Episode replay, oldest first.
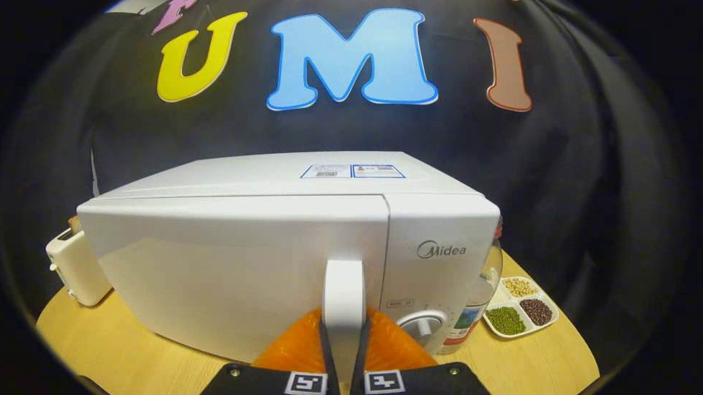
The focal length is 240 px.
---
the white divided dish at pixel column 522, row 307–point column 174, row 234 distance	446 millimetres.
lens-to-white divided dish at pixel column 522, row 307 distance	263 millimetres.
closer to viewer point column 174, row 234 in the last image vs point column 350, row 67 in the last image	Point column 174, row 234 in the last image.
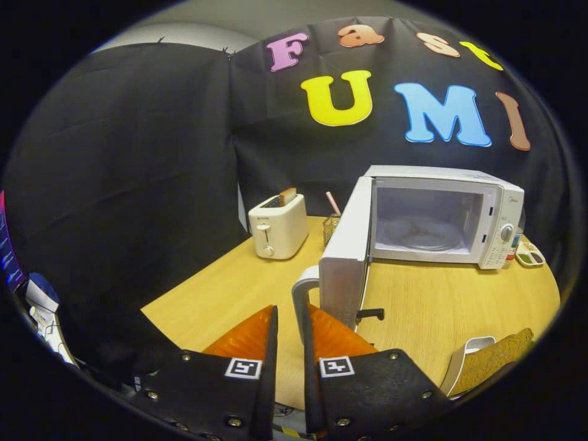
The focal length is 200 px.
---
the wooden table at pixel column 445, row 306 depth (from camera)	273 millimetres.
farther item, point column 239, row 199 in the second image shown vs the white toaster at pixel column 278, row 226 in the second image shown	Point column 239, row 199 in the second image shown.
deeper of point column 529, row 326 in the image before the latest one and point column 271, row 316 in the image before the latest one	Point column 529, row 326 in the image before the latest one.
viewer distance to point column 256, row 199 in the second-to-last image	124 millimetres.
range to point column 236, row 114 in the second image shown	921 millimetres.
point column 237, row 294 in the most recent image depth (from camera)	441 millimetres.
